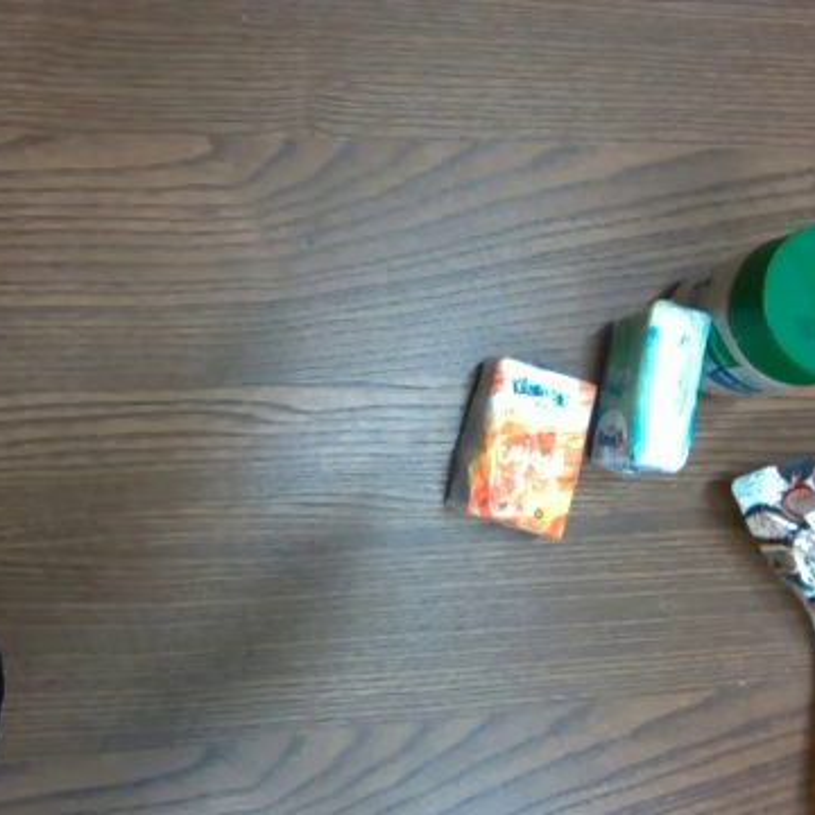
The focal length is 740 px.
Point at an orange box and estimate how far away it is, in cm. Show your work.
Location: (530, 410)
Endpoints: (501, 521), (545, 371)
Size in the image = √((545 - 501)² + (521 - 371)²) = 156 px
Real size ≈ 7.2 cm
Depth = focal length × real size / size in the image = 740 × 7.2 / 156 = 34.2 cm
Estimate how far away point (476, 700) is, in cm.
35.3
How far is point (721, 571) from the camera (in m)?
0.376
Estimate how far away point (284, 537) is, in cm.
34.5
